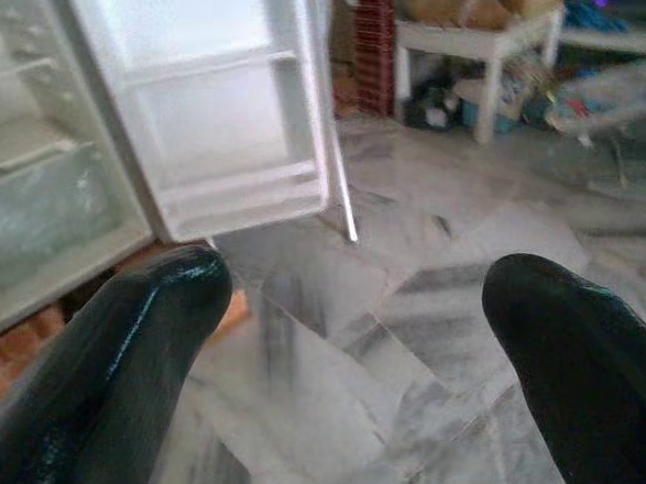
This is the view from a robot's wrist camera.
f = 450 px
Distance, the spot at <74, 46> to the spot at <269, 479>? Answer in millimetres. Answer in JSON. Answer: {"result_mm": 849}
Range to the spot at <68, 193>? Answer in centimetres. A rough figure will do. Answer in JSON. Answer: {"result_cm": 98}
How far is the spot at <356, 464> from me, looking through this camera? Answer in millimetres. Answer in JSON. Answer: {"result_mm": 825}
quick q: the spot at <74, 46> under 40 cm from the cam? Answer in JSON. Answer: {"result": false}
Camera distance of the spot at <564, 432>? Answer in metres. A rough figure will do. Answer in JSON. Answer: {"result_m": 0.08}
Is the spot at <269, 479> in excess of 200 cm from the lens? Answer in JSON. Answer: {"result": false}
